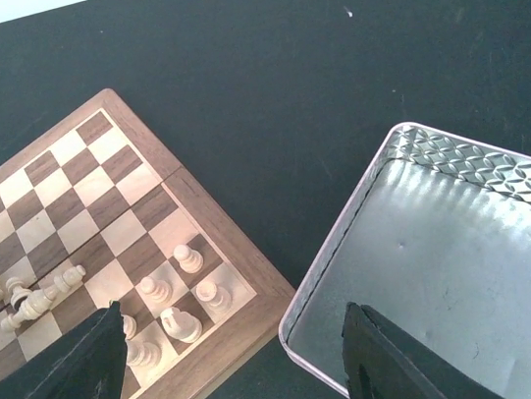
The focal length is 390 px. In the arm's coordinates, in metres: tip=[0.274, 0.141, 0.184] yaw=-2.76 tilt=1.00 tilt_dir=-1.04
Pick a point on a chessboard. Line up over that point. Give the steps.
Chessboard: pixel (96, 198)
Spot straight below the gripper: (296, 383)
Error right in the picture: about -0.152 m
Error up in the picture: about 0.141 m
Picture right, in the arm's axes = (cos(yaw), sin(yaw)) = (cos(-2.76), sin(-2.76)) = (-0.928, -0.372)
Picture up, in the arm's axes = (-sin(yaw), cos(yaw)) = (0.372, -0.928)
Move = error right * picture right + error up * picture up = -0.152 * (-0.928, -0.372) + 0.141 * (0.372, -0.928) = (0.194, -0.074) m
New position = tip + move = (0.274, 0.141) + (0.194, -0.074) = (0.468, 0.067) m
Length of the move = sqrt(0.194^2 + (-0.074)^2) = 0.208 m
Lined up to begin with (within 0.02 m)? 0.208 >= 0.02, so no
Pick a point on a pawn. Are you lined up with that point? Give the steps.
Pawn: pixel (190, 259)
Spot straight below the gripper: (296, 383)
Error right in the picture: about -0.060 m
Error up in the picture: about 0.073 m
Picture right, in the arm's axes = (cos(yaw), sin(yaw)) = (cos(-2.76), sin(-2.76)) = (-0.928, -0.372)
Picture up, in the arm's axes = (-sin(yaw), cos(yaw)) = (0.372, -0.928)
Move = error right * picture right + error up * picture up = -0.060 * (-0.928, -0.372) + 0.073 * (0.372, -0.928) = (0.083, -0.045) m
New position = tip + move = (0.274, 0.141) + (0.083, -0.045) = (0.357, 0.096) m
Length of the move = sqrt(0.083^2 + (-0.045)^2) = 0.094 m
Lined up (within 0.02 m)? 0.094 >= 0.02, so no
